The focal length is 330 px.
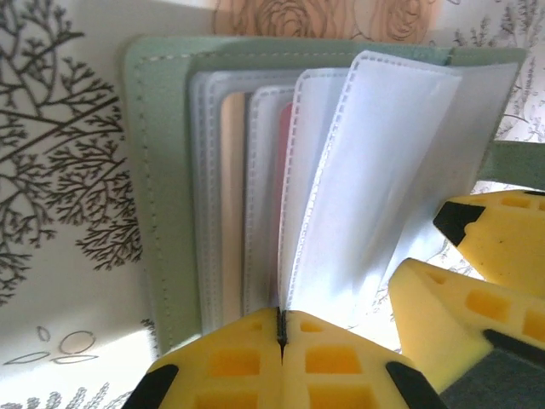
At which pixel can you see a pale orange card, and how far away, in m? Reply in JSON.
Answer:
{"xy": [232, 205], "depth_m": 0.081}

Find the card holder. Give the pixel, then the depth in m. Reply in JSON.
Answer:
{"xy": [163, 214], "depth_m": 0.075}

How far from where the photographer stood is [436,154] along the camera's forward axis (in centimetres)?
12.8

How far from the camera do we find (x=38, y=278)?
0.068 meters

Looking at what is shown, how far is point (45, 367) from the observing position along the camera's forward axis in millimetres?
78

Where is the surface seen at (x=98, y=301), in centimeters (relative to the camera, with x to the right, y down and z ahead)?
(-4.2, 2.3, 7.8)

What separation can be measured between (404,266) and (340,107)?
0.059 meters

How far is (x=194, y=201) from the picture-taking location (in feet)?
0.255

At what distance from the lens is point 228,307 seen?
97mm

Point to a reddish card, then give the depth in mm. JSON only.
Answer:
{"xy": [282, 162], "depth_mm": 83}

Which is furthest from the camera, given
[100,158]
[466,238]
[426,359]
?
[466,238]

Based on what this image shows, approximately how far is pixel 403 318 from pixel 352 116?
69 mm

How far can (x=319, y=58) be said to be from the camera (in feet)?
0.266

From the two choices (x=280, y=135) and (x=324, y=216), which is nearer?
(x=280, y=135)

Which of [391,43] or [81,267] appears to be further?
[391,43]

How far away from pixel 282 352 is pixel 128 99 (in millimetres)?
58

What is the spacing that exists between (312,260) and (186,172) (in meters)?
0.052

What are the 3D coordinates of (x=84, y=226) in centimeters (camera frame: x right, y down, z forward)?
(-4.0, 0.4, 6.9)

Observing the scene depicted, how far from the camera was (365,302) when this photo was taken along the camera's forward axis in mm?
158

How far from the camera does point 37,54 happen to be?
53mm
